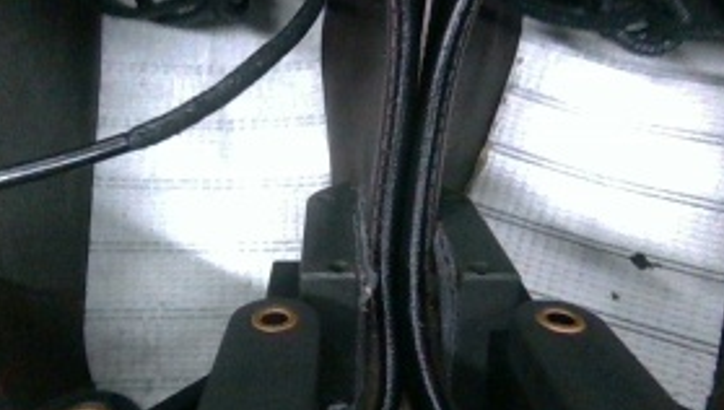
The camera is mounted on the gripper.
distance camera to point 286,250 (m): 0.163
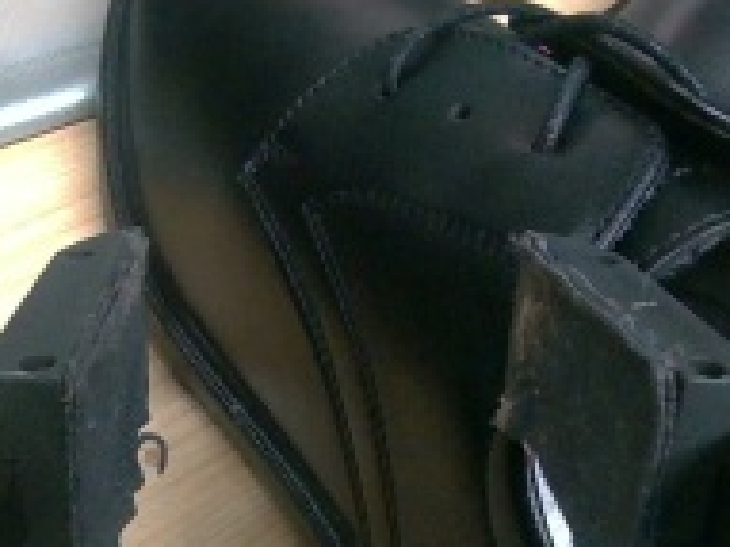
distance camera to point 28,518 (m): 0.073
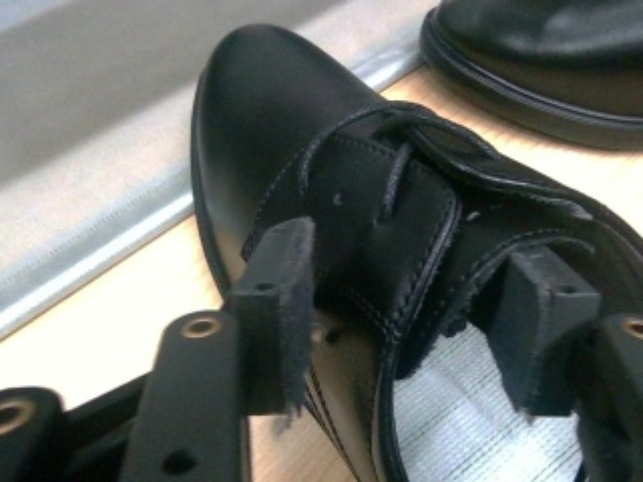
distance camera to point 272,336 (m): 0.075
